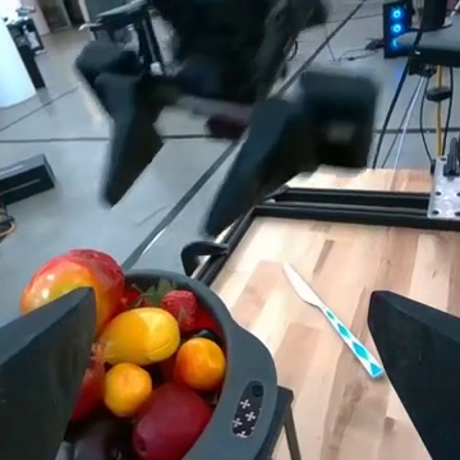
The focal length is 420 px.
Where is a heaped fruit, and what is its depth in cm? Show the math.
Position in the image: (199, 368)
Edges: (177, 359), (226, 369)
Size in pixels = sqrt((226 - 177)**2 + (369 - 359)**2) = 50 px
Real size ~ 3.1 cm
Distance = focal length * real size / size in pixels = 420 * 3.1 / 50 = 26.0 cm
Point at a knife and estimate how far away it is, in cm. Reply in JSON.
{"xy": [299, 285], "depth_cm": 59.2}
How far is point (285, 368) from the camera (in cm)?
48.8
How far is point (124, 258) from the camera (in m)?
2.283
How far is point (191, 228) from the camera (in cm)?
236.5
